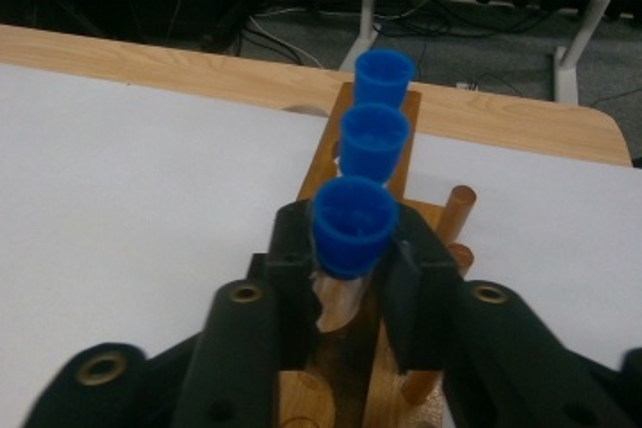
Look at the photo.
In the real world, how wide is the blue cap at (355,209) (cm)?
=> Just about 1.5 cm.
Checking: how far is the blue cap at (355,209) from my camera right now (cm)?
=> It's about 7.4 cm away.
